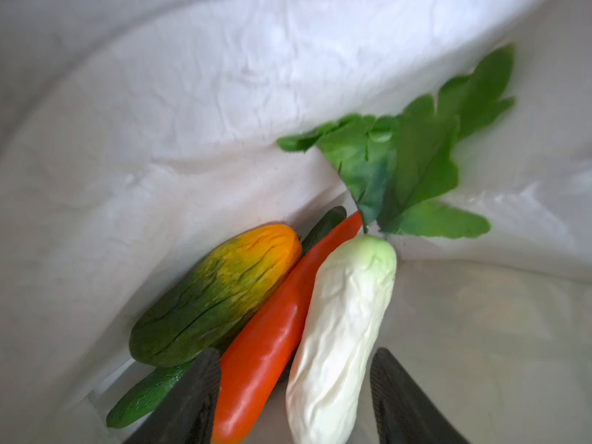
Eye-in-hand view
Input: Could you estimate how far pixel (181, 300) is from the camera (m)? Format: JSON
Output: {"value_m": 0.157}
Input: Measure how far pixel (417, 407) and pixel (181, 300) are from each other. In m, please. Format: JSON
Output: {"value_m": 0.139}
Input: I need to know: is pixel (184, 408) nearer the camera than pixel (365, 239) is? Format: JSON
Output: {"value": true}
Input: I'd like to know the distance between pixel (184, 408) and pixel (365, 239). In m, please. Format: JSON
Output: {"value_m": 0.116}
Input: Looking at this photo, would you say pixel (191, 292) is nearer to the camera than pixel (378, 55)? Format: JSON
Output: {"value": false}
